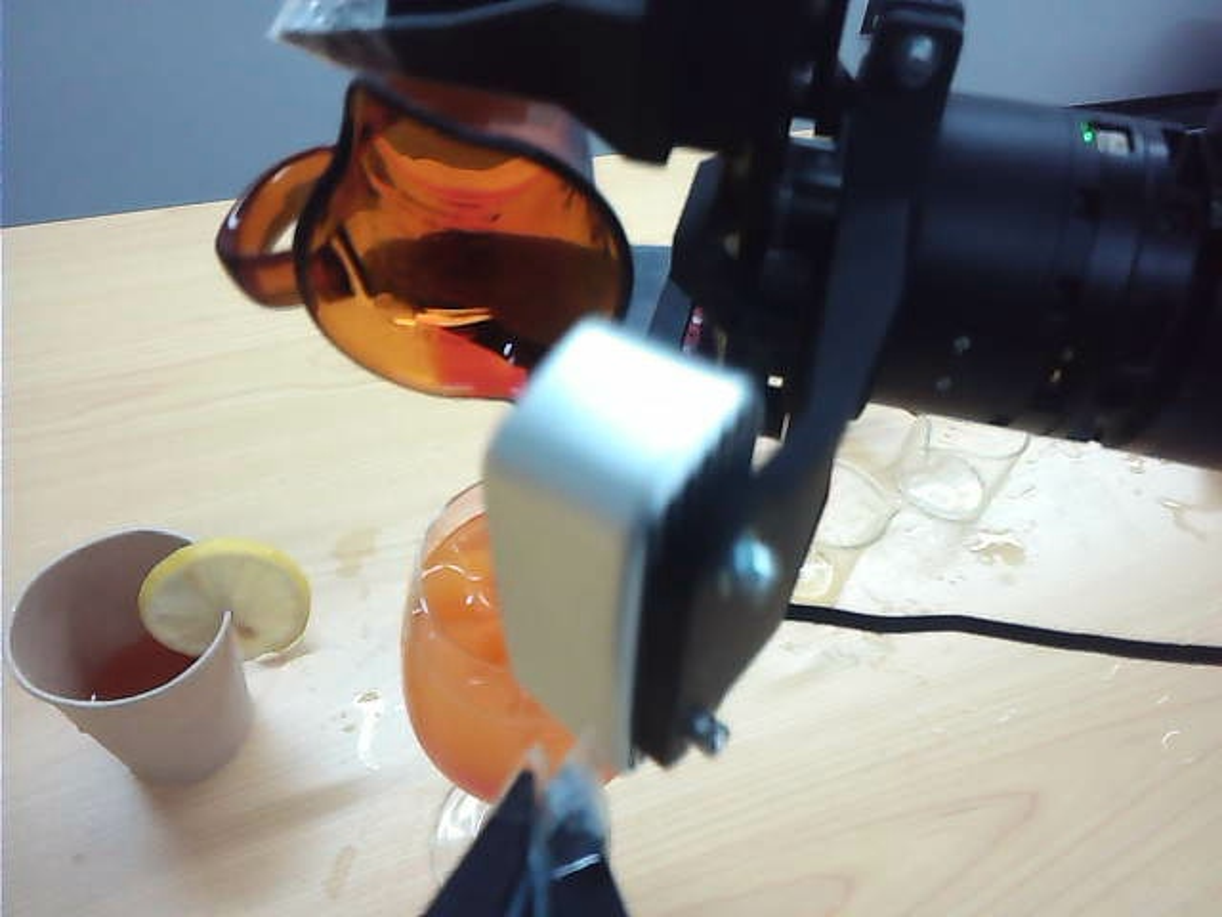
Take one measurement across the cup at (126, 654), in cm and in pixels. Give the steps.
True size ~ 10.7 cm
Edges: (71, 553), (196, 781)
Apparent size = sqrt((196 - 71)**2 + (781 - 553)**2) = 260 px
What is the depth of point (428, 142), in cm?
14.8
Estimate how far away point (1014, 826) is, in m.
0.393
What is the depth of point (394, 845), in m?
0.360
